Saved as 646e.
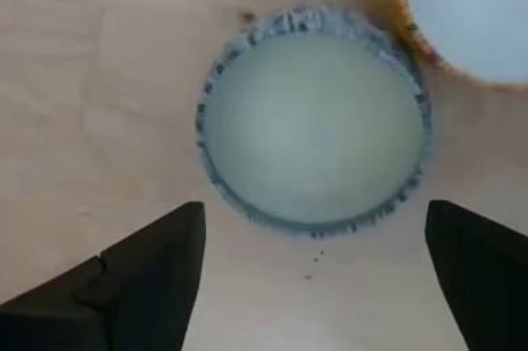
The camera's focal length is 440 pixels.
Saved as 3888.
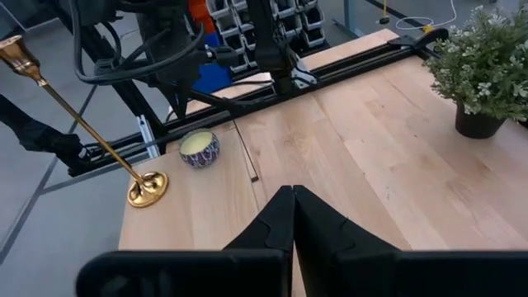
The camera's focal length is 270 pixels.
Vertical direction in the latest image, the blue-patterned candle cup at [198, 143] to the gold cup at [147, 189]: down.
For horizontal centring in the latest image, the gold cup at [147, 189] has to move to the right.
